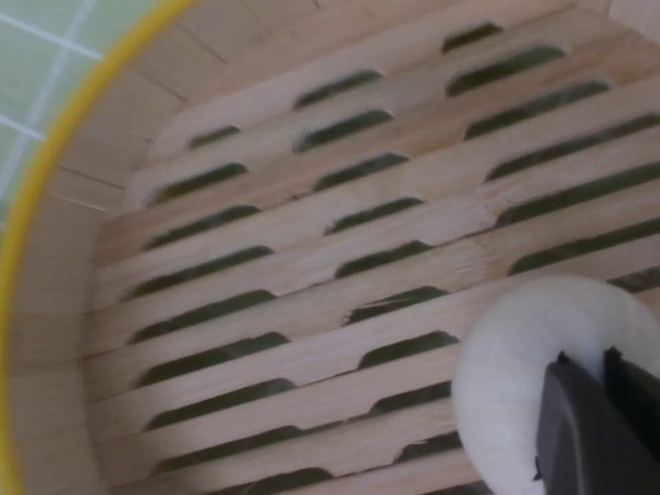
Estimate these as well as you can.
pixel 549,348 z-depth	5.2 inches
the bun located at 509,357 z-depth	5.3 inches
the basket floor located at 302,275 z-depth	7.5 inches
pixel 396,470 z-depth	6.7 inches
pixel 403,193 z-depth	7.3 inches
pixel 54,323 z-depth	7.5 inches
